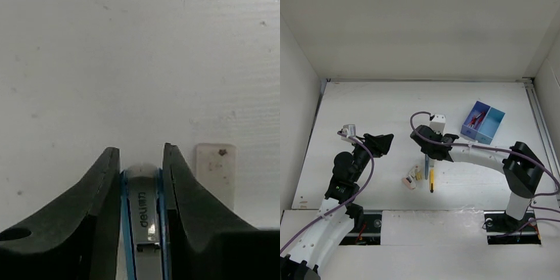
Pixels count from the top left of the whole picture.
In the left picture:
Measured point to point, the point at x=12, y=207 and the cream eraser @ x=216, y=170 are thirteen centimetres apart.
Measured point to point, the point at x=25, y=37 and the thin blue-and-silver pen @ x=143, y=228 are fourteen centimetres apart.
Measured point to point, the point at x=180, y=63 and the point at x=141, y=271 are eleven centimetres apart.
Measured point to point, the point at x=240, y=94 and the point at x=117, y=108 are seven centimetres apart.
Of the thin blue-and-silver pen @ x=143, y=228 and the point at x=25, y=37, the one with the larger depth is the point at x=25, y=37.
